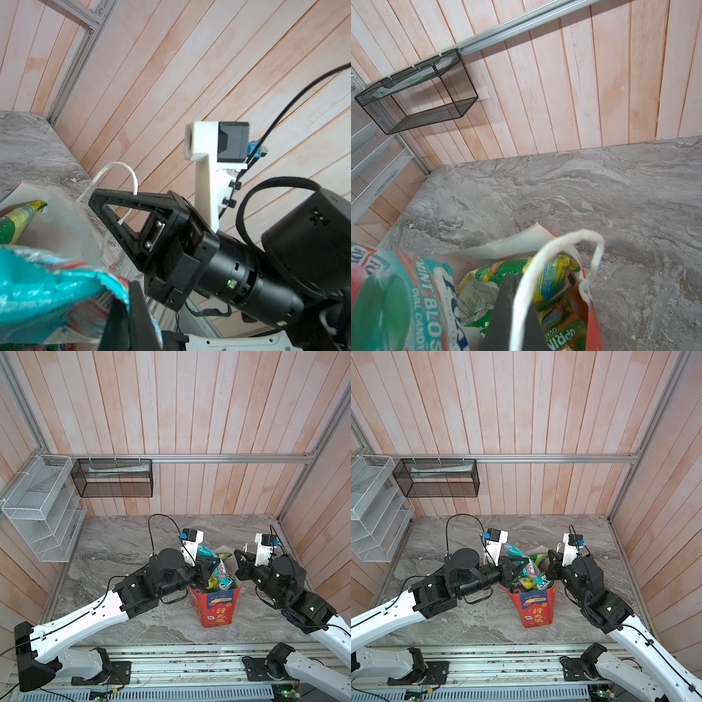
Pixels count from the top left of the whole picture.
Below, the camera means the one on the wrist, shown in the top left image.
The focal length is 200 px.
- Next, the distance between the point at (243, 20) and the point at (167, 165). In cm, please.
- 39.7 centimetres
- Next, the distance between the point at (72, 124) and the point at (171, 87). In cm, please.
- 41.7 centimetres
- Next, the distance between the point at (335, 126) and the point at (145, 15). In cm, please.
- 56.3 centimetres
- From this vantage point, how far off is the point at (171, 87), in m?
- 0.619 metres
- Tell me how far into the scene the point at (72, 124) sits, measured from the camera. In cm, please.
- 73.2 centimetres
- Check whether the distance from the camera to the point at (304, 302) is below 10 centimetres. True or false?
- False
